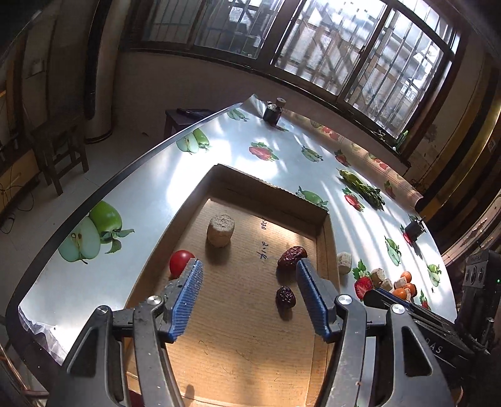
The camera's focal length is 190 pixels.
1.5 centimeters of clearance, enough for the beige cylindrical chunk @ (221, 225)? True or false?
False
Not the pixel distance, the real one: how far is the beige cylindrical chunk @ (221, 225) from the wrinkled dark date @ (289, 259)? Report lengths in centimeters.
9.2 centimeters
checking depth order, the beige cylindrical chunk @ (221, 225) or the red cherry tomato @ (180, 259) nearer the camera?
The red cherry tomato
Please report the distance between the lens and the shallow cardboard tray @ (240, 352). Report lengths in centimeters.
15.4 centimeters
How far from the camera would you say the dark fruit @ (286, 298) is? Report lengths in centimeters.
19.9 centimeters
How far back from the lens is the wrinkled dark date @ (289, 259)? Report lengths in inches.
9.0 inches
